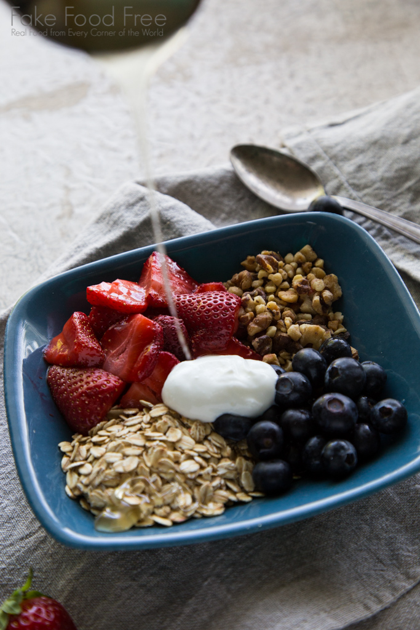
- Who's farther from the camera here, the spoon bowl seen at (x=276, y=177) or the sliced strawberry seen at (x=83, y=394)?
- the spoon bowl
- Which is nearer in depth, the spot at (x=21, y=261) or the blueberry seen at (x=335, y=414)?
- the blueberry seen at (x=335, y=414)
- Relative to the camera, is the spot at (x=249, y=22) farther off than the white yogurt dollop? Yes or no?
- yes
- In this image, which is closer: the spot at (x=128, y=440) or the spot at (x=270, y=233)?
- the spot at (x=128, y=440)
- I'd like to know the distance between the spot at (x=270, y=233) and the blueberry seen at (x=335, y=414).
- approximately 9.9 cm
